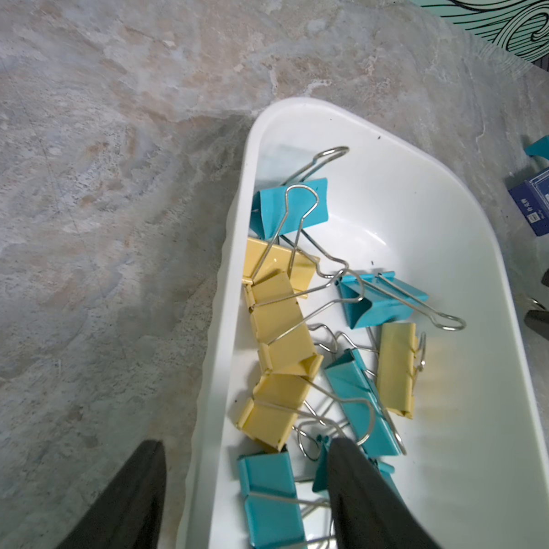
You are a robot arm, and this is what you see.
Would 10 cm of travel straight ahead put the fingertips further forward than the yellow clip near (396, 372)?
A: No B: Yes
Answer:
B
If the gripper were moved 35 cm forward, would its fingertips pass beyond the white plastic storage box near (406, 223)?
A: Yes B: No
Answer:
A
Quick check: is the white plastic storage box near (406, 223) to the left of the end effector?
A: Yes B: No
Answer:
B
